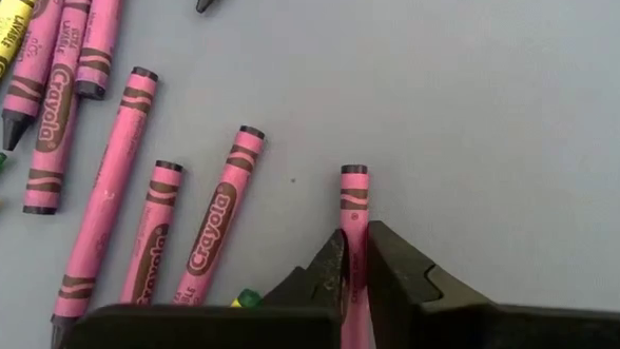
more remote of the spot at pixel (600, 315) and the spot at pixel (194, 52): spot at pixel (194, 52)
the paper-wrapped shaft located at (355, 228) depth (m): 0.097
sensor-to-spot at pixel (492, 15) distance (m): 0.114
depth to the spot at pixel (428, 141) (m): 0.109
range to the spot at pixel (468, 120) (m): 0.110
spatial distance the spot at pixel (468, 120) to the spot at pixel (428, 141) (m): 0.015
